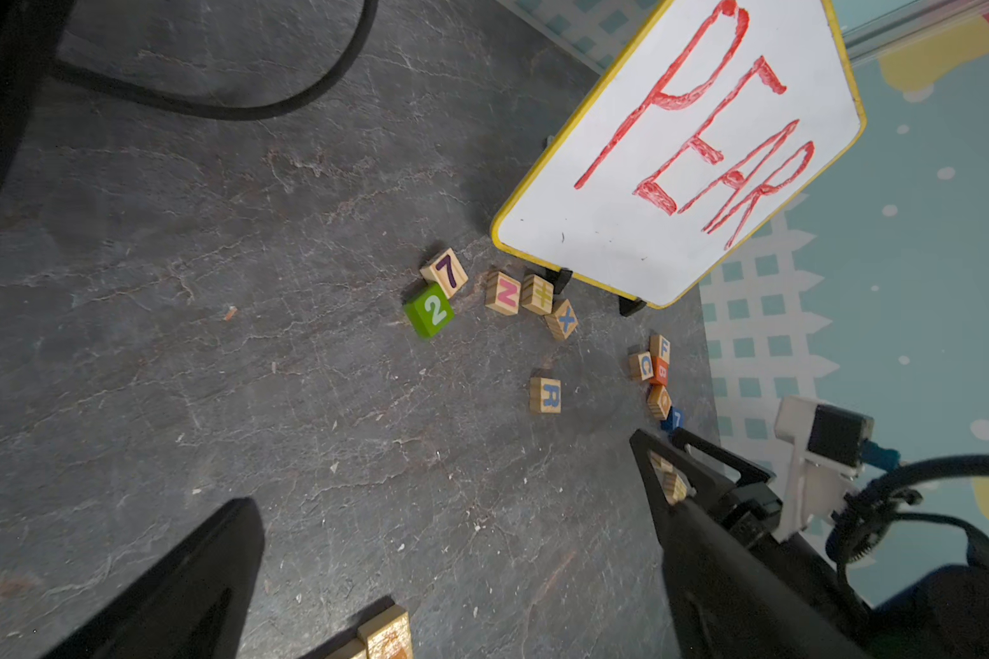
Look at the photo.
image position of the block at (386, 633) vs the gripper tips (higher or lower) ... lower
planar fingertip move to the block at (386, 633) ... 1.8 in to the left; 8.5 in down
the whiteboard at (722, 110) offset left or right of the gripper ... 8.7 in to the right
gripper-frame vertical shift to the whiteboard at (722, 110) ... 1.9 in up
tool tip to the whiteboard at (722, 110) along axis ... 12.4 in
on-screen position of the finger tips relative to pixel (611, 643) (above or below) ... above
